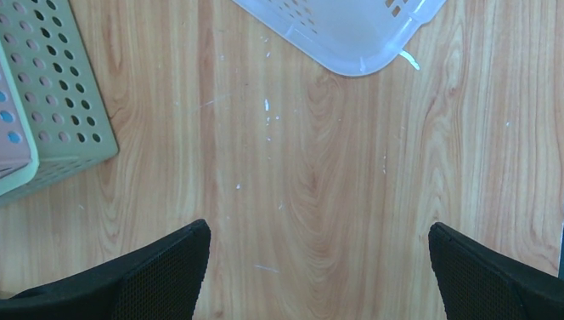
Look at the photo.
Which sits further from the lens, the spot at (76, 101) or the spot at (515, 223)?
the spot at (76, 101)
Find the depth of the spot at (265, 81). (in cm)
approx. 29.1 centimetres
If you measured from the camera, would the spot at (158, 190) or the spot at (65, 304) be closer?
the spot at (65, 304)
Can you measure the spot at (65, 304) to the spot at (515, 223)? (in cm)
approx. 25.2 centimetres
